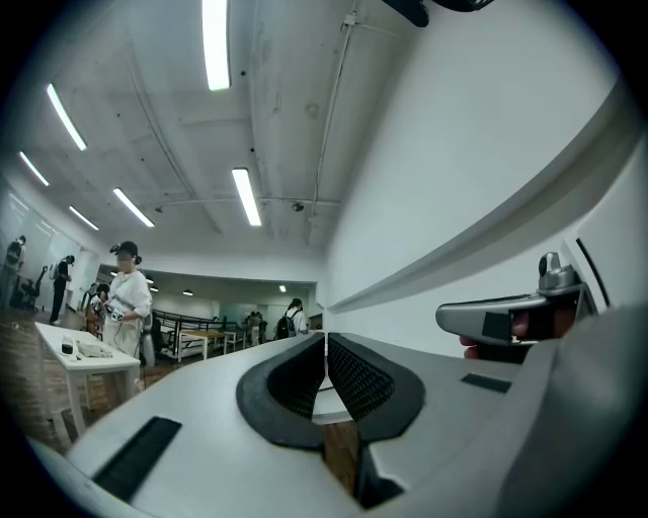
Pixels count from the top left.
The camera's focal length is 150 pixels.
How far back is pixel column 246, row 255 relative to pixel column 255, row 223, as seen by the camera?
Answer: The additional distance from the camera to pixel column 246, row 255, beyond pixel column 255, row 223, is 0.99 metres.
Can you tell me which is farther away, pixel column 234, row 303 or pixel column 351, row 303?
Answer: Of pixel column 234, row 303 and pixel column 351, row 303, the more distant from the viewpoint is pixel column 234, row 303.
What's the 3D distance pixel column 376, row 251 to pixel column 234, row 303?
Answer: In the real scene, pixel column 376, row 251 and pixel column 234, row 303 are separated by 5.10 metres, point to point.
What is the direct line distance between pixel column 255, row 223 and pixel column 351, row 303?
Answer: distance from pixel column 255, row 223 to pixel column 351, row 303 is roughly 2.09 metres
Give the range difference of pixel column 228, row 208 relative to pixel column 376, row 251.
Answer: How much farther pixel column 228, row 208 is than pixel column 376, row 251 from the camera: 1.57 metres.
what is distance of pixel column 365, row 276 to the camera
Answer: Pixel column 365, row 276 sits 1.48 metres from the camera.
